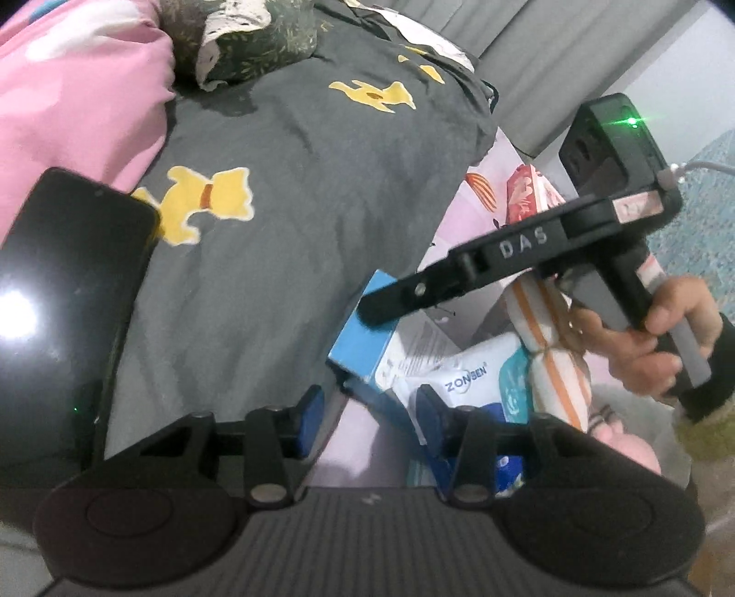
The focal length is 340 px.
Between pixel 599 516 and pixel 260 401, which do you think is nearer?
pixel 599 516

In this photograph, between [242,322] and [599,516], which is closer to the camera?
[599,516]

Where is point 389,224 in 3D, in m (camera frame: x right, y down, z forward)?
(0.012, -0.062, 0.236)

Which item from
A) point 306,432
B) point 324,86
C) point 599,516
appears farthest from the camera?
point 324,86

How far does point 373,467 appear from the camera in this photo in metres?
0.198

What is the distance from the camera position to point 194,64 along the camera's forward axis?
210 mm

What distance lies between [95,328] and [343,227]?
0.145m

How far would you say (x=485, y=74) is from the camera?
1753 millimetres

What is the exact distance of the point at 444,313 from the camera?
27.7cm

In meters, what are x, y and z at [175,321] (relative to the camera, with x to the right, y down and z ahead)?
(-0.085, 0.004, 0.131)

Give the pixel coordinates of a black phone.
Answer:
[69,285]

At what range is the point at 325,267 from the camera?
0.184m

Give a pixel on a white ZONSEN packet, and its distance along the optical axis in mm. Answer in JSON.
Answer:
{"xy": [473, 381], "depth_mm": 165}

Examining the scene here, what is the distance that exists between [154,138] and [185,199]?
0.065 m

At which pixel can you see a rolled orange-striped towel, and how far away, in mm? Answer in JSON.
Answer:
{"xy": [551, 368], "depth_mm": 181}

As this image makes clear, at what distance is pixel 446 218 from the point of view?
0.336m

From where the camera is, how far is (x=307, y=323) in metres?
0.174

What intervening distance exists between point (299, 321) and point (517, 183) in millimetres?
421

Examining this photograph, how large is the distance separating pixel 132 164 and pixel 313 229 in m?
0.120

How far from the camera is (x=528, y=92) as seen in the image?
1.715 m
